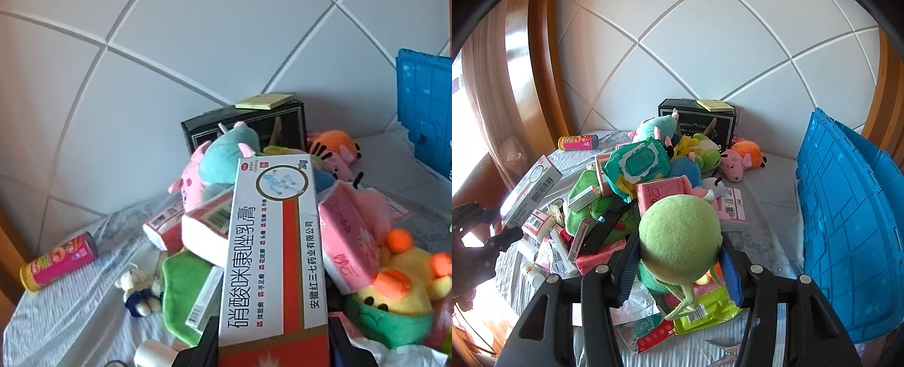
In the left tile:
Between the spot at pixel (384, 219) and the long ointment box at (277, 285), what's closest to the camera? long ointment box at (277, 285)
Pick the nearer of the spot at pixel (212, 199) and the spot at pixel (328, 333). spot at pixel (328, 333)
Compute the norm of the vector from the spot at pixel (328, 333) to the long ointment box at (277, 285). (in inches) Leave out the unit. 1.0
